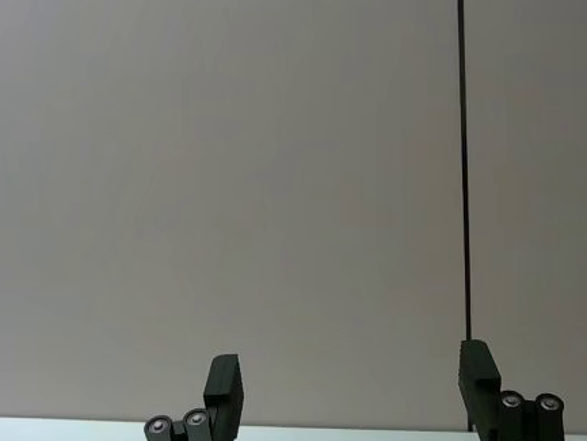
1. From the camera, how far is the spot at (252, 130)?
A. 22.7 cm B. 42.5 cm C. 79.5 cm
B
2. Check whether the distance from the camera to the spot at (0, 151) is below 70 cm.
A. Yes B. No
A
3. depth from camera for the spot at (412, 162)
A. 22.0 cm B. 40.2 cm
B
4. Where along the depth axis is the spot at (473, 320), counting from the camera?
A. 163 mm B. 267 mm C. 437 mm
C
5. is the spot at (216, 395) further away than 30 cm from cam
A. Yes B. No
B
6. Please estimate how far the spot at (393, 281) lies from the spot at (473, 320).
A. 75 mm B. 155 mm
A
